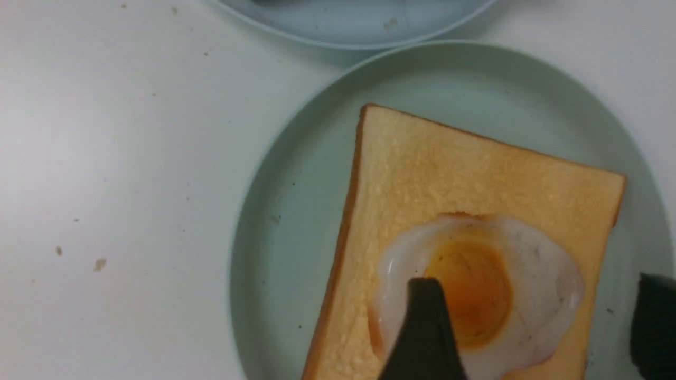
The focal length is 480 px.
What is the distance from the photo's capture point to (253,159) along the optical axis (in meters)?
0.19

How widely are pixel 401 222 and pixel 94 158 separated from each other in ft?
0.39

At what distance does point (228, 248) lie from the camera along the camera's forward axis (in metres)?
0.19

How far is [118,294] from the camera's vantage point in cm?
18.1

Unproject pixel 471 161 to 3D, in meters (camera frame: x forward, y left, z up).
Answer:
(0.189, -0.049, 0.015)

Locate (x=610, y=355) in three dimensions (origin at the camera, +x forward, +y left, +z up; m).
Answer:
(0.216, -0.118, -0.071)

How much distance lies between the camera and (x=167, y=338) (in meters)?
0.18

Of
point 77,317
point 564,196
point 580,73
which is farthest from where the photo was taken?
point 580,73

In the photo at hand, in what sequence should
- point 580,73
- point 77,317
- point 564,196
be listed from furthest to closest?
point 580,73, point 564,196, point 77,317

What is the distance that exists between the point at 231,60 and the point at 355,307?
10.9cm

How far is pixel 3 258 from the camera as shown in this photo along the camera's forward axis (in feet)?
0.57

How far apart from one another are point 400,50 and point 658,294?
4.97 inches

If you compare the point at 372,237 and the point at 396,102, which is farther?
the point at 396,102

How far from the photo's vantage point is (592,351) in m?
0.22

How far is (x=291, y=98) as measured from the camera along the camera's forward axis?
0.648 feet

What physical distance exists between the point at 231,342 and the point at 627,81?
8.59 inches

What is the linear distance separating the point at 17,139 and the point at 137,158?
0.04 meters

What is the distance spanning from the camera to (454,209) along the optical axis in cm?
18.6

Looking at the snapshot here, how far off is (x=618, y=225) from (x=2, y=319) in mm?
254

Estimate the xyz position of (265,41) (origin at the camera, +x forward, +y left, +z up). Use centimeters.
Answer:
(19.6, 3.4, 6.4)

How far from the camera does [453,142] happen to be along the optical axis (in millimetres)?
188

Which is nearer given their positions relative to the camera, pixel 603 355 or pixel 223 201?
pixel 223 201

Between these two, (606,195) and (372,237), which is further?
(606,195)
